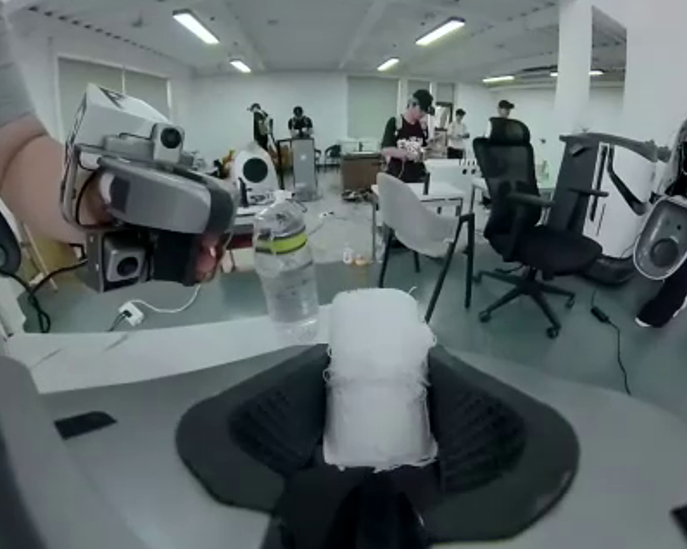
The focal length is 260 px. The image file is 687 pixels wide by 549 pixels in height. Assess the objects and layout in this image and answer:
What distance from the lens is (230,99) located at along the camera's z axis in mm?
4882

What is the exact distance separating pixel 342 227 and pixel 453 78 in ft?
13.792

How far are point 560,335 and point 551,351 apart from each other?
0.140 meters

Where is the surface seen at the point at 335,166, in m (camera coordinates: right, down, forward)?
(-0.237, -2.622, 6.033)

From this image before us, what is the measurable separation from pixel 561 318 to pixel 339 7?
12.658 ft

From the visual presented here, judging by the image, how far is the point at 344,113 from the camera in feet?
17.255

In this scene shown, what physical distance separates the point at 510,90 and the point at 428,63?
6.547 feet

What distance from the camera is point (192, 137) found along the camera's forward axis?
5.195 m

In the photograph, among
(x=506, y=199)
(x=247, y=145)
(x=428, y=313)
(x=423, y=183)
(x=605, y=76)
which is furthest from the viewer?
(x=605, y=76)

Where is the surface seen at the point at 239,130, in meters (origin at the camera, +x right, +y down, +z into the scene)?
(-2.507, -3.183, 5.277)

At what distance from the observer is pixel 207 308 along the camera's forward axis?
1.555m

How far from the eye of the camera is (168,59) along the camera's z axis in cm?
351.5

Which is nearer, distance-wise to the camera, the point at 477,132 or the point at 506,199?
the point at 506,199

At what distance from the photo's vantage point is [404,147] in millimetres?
1910

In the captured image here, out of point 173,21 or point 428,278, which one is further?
point 173,21

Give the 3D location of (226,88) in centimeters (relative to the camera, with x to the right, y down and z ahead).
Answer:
(-277.5, -397.7, 474.6)

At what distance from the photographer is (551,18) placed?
1.412 metres

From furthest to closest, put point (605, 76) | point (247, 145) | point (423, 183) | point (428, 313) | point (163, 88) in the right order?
point (163, 88) → point (605, 76) → point (423, 183) → point (247, 145) → point (428, 313)

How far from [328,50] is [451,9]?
2.638 m

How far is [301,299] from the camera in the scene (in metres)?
0.318

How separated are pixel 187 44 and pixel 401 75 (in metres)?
4.208

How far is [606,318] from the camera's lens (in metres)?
1.100

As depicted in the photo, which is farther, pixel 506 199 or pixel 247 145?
pixel 247 145
